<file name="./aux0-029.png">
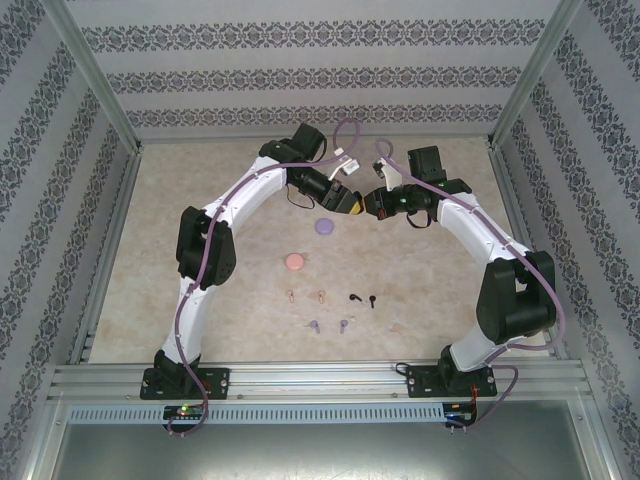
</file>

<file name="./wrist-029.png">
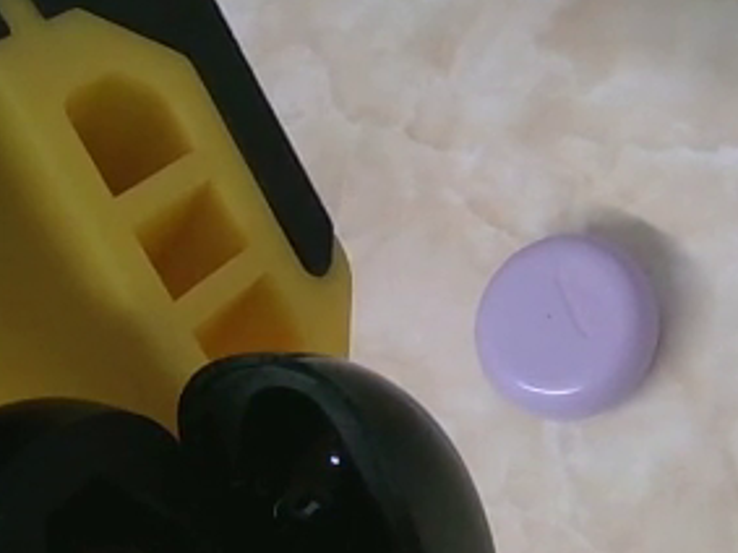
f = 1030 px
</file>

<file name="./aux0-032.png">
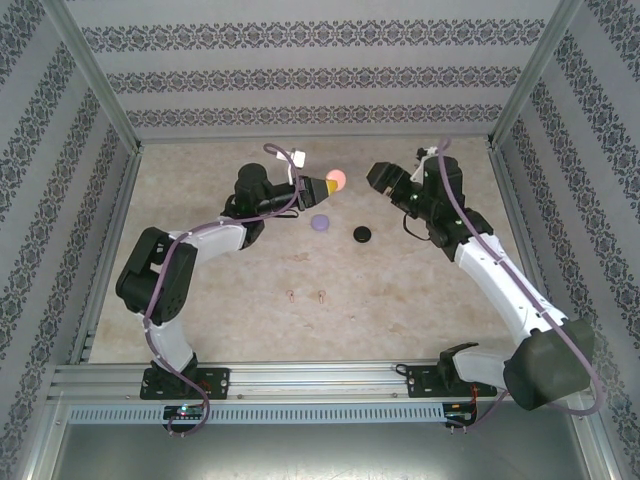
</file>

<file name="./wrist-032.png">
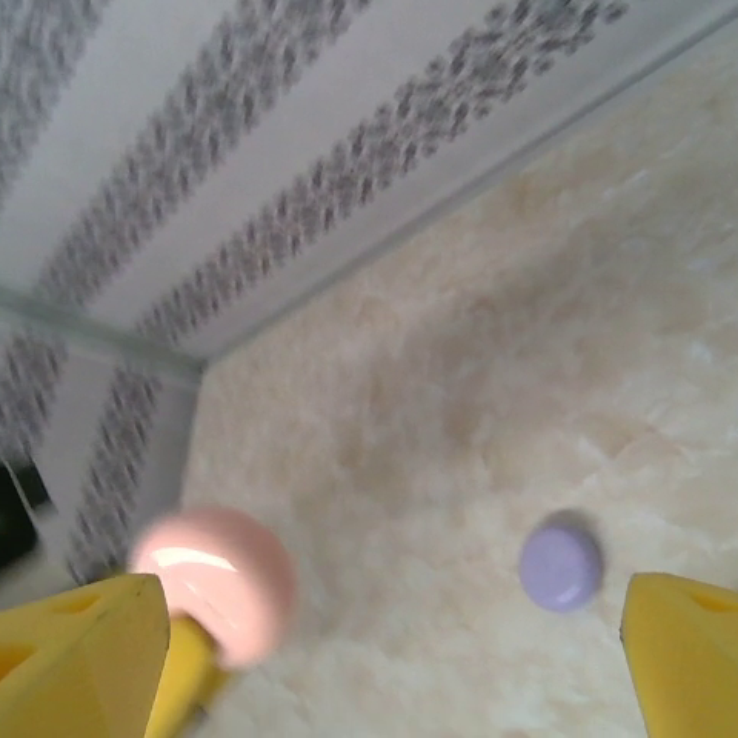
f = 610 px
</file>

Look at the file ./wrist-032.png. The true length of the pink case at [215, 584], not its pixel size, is 4.5 centimeters.
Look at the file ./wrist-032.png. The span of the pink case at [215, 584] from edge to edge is 3.1 centimeters.
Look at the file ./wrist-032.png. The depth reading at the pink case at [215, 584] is 16.0 centimeters.
